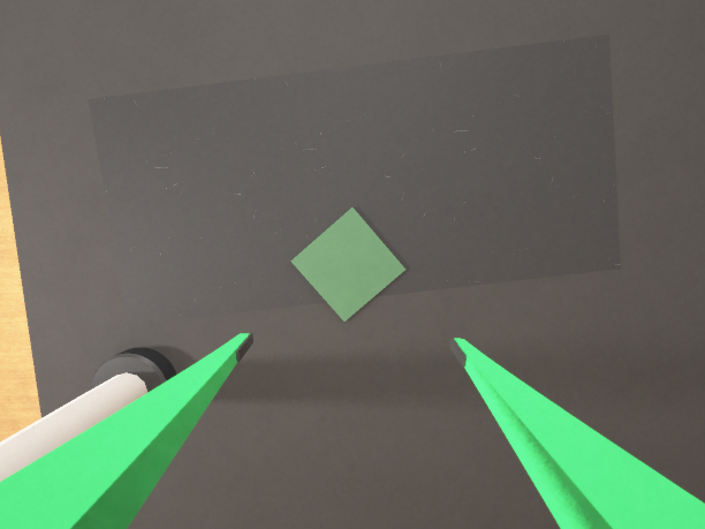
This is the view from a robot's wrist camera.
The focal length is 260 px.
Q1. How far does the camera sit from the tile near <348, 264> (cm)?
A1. 30.2 cm

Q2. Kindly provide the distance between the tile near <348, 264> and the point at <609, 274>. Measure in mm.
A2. 313 mm

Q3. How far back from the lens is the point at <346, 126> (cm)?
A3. 29.1 cm

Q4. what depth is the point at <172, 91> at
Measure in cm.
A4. 29.0 cm

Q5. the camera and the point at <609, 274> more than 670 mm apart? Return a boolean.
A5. false

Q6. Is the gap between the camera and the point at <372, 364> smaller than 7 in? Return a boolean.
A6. false

